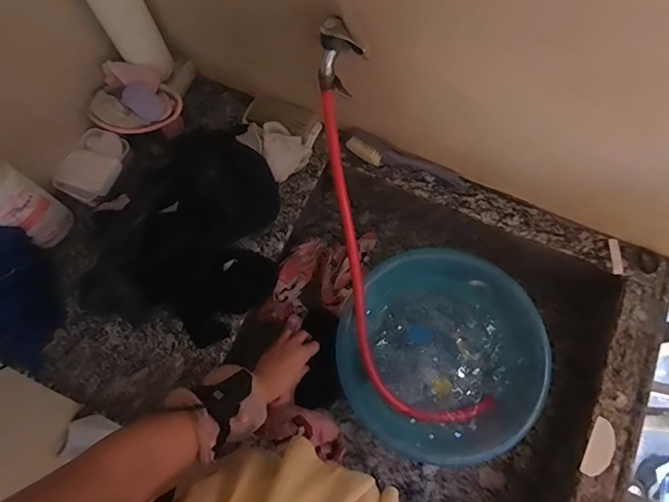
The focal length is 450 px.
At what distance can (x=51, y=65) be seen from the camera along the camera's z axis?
2.220ft

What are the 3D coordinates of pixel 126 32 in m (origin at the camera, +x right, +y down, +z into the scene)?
(-0.384, -0.404, 0.838)

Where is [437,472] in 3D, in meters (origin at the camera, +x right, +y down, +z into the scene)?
(0.180, 0.386, 0.793)

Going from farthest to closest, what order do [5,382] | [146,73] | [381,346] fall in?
[381,346] → [146,73] → [5,382]

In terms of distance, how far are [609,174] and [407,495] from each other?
63.3cm

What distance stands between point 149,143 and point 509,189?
652mm

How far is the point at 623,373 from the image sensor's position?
0.703 metres

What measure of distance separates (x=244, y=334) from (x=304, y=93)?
0.546 meters

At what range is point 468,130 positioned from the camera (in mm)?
762

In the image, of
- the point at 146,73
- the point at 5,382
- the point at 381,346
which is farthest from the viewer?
the point at 381,346

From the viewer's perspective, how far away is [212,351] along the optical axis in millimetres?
710

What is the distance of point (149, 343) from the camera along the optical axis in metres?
0.712

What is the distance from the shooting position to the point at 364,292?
78.7 cm

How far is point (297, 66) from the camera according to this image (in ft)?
3.243

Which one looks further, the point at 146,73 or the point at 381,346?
the point at 381,346

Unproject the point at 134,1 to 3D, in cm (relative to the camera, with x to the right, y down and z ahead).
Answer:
(-34.9, -43.7, 79.5)

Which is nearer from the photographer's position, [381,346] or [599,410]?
[599,410]

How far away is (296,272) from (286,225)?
0.121m

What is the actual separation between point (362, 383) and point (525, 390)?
0.897ft

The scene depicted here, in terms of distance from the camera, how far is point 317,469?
21.55 inches

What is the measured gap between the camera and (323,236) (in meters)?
0.944

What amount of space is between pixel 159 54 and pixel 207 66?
9.5 centimetres

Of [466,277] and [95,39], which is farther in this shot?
[466,277]
